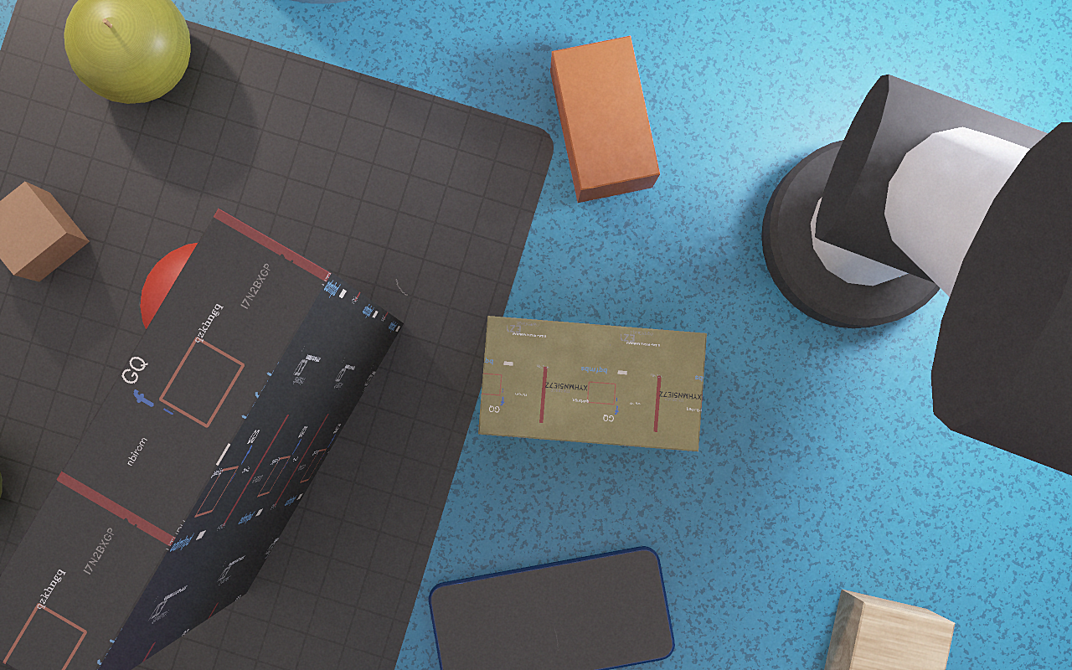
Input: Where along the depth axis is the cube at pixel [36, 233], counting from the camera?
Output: Around 764 millimeters.
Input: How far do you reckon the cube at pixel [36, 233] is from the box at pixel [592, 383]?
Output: Around 347 millimeters.
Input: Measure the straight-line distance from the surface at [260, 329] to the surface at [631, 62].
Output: Around 352 millimeters.
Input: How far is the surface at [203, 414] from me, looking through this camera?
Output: Around 498 millimeters.
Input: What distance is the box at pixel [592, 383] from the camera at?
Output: Around 720 millimeters.
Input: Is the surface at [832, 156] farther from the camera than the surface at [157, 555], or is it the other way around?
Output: The surface at [832, 156].
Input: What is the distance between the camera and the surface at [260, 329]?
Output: Around 500 millimeters.
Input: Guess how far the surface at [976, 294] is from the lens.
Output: Around 360 millimeters.
